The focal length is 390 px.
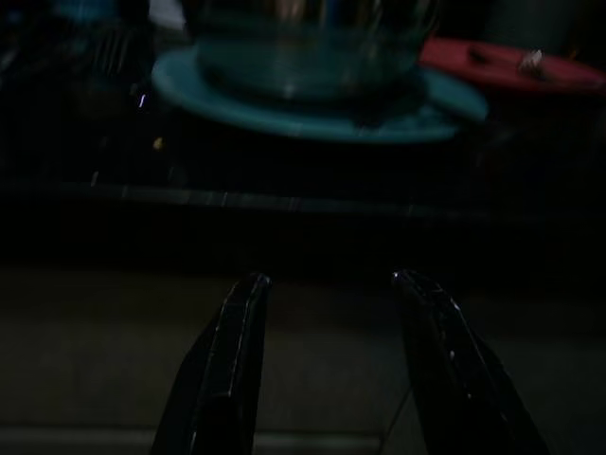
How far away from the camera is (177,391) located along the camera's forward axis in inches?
2.68

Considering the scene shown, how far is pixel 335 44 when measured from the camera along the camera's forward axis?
7.92 inches

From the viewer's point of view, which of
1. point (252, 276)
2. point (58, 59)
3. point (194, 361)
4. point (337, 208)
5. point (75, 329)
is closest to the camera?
point (194, 361)

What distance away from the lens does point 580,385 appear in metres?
0.291

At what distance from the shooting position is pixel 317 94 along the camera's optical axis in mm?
227

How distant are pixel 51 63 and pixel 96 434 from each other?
295mm

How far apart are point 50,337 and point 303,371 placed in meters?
0.162

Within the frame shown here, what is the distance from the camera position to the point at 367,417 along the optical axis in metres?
0.308

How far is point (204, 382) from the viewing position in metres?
0.068

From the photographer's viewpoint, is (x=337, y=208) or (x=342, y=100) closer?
(x=337, y=208)

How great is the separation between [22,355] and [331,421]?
226mm

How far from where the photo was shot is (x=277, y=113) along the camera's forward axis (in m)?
0.236

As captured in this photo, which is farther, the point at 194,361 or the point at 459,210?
the point at 459,210

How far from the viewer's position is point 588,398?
30.2 cm

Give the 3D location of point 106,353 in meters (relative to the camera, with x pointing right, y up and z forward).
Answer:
(-0.128, -0.082, 0.244)

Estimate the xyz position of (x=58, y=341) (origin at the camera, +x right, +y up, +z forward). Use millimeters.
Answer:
(-154, -73, 236)

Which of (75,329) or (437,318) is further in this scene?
(75,329)

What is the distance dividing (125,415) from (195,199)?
222mm

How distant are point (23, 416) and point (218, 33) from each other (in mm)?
309

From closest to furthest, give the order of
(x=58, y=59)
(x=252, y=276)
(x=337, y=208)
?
(x=252, y=276) < (x=337, y=208) < (x=58, y=59)

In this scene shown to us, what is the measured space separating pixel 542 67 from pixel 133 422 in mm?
542

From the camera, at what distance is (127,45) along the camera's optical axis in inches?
13.14

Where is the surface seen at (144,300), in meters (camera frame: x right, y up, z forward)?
(-0.092, -0.044, 0.218)
